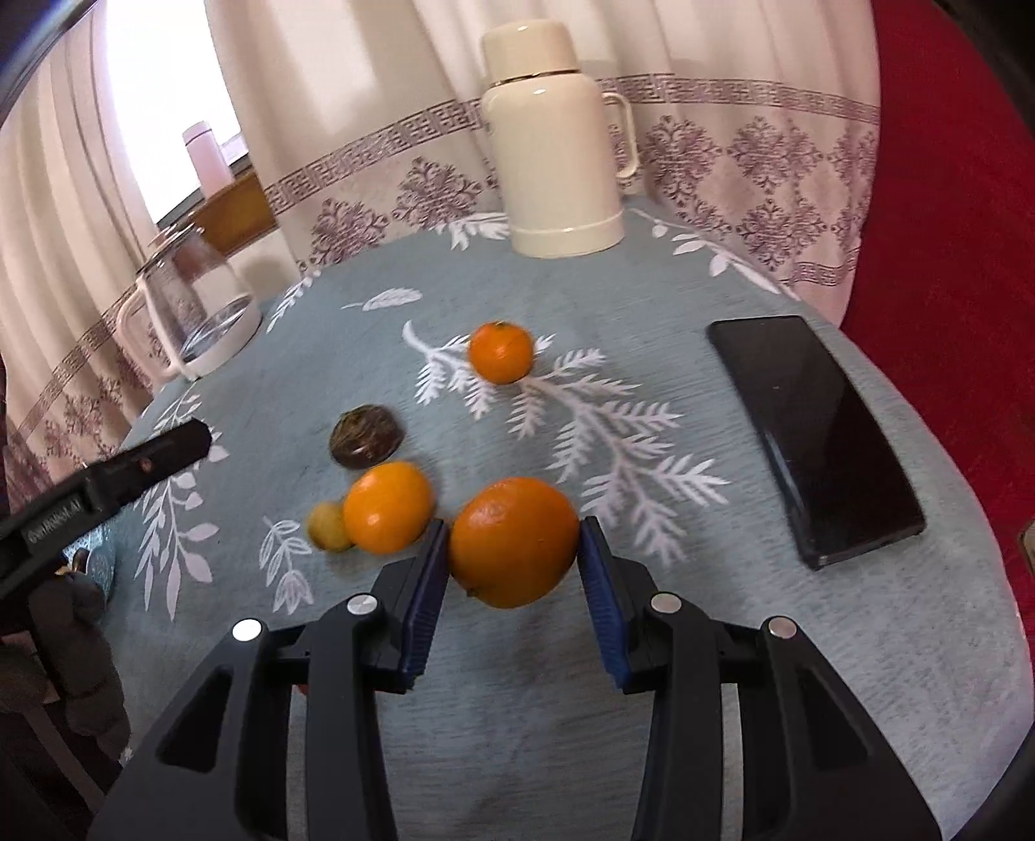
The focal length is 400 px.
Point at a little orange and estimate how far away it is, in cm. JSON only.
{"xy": [515, 535], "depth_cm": 10.3}
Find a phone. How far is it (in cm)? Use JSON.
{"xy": [849, 497], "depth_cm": 12.8}
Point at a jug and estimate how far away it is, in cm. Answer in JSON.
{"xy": [206, 316], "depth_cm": 42.0}
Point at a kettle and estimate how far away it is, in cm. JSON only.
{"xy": [541, 109], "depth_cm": 26.3}
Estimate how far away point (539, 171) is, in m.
0.306
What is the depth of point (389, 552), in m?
0.168
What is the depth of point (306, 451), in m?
0.246
